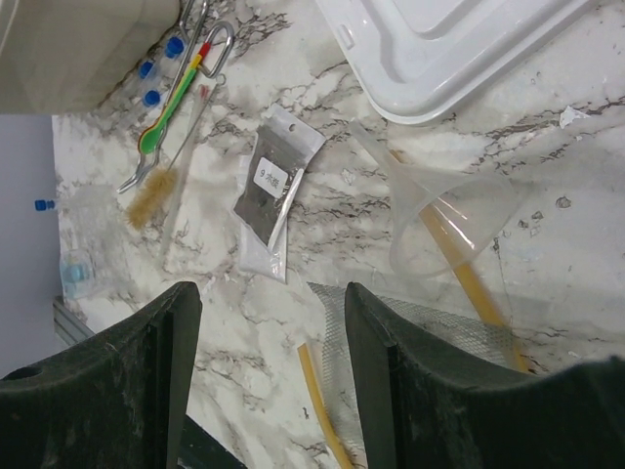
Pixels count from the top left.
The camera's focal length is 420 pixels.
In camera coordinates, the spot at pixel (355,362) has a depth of 0.12 metres.
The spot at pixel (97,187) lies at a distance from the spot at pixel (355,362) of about 0.53 metres.
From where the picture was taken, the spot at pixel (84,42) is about 0.36 metres away.
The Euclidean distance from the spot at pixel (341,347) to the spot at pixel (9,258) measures 0.67 metres.
